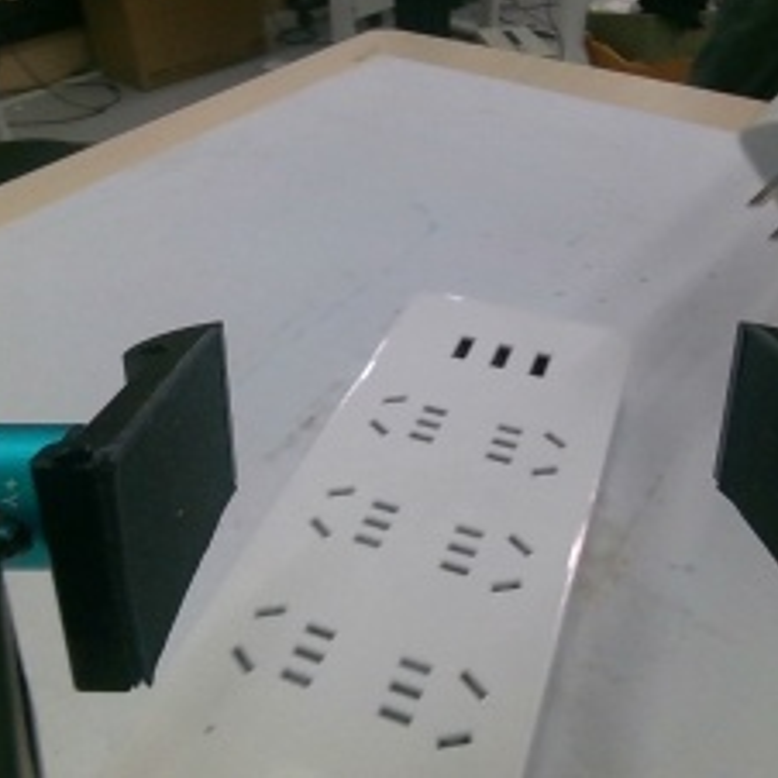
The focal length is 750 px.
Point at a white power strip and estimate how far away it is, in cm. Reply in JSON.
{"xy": [356, 666], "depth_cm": 17.8}
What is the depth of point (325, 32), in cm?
289.3
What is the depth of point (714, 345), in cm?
31.5
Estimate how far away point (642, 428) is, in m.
0.278
